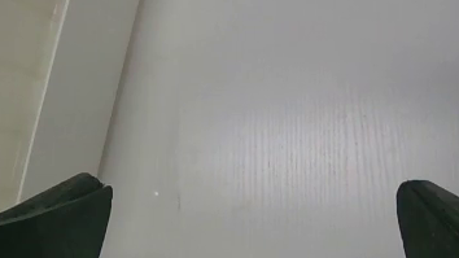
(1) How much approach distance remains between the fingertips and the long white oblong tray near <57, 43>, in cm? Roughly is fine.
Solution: approximately 19 cm
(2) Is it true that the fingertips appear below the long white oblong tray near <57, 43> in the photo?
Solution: yes
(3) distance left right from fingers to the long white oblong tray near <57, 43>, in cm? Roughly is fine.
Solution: 14 cm to the left
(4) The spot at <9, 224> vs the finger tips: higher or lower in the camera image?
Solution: lower
